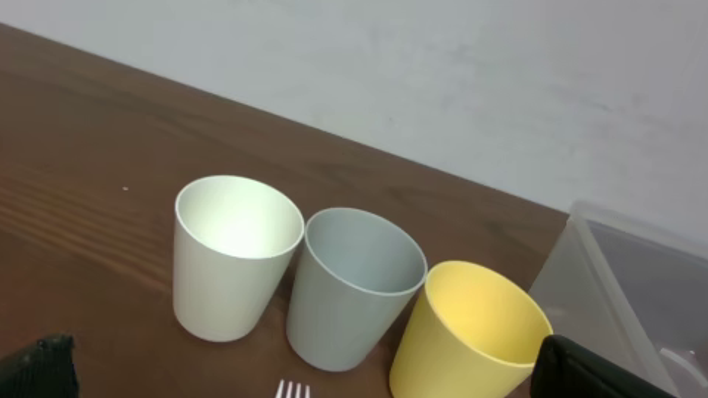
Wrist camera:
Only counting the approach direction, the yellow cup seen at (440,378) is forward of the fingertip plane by 11.8 cm.
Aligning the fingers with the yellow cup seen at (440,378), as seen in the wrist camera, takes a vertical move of 13.3 cm down.
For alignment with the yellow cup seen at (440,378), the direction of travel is right.
